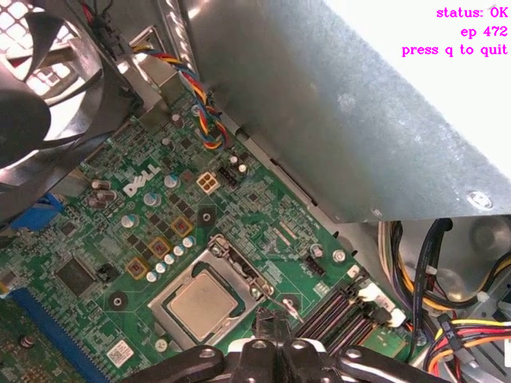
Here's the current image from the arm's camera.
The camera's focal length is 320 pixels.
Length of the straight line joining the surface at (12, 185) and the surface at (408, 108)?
6.2 inches
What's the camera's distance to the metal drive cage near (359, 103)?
3.5 inches
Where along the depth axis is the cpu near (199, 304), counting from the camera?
7.5 inches
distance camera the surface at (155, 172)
8.1 inches
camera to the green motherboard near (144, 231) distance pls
7.9 inches
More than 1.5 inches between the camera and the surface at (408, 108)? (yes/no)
Yes
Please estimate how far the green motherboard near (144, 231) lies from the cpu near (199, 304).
2.3 inches
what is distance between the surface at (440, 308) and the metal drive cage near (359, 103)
6.4 inches
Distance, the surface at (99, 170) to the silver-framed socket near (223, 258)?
3.9 inches
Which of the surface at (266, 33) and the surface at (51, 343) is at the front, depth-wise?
The surface at (266, 33)
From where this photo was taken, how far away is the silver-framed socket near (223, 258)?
7.8 inches
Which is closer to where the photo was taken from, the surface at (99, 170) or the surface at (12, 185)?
The surface at (12, 185)
